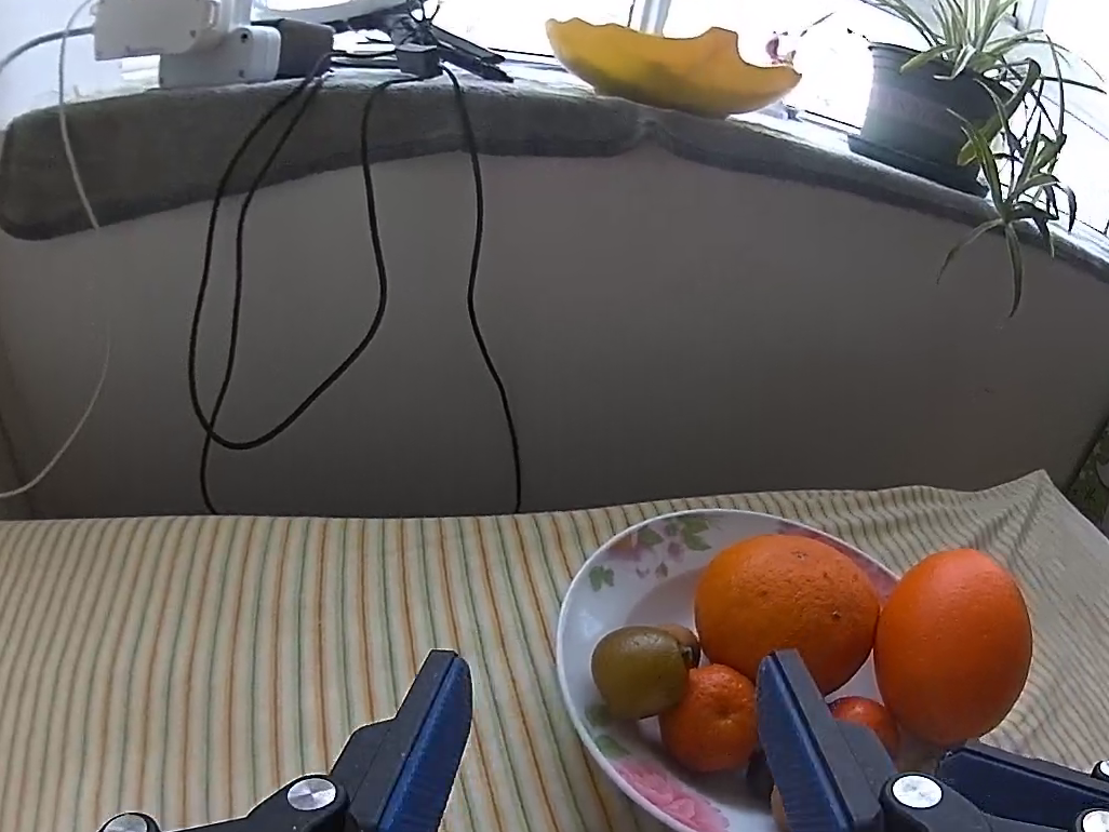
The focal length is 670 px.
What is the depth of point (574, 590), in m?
0.26
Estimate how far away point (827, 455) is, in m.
0.59
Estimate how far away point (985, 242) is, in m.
0.49
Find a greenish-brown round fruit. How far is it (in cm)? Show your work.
Pixel: (636, 665)
Edges: (591, 673), (687, 673)
Size in the image = 687 - 591 = 96 px
True size ~ 3.2 cm
Distance = focal length * true size / size in the image = 670 * 3.2 / 96 = 22.3 cm
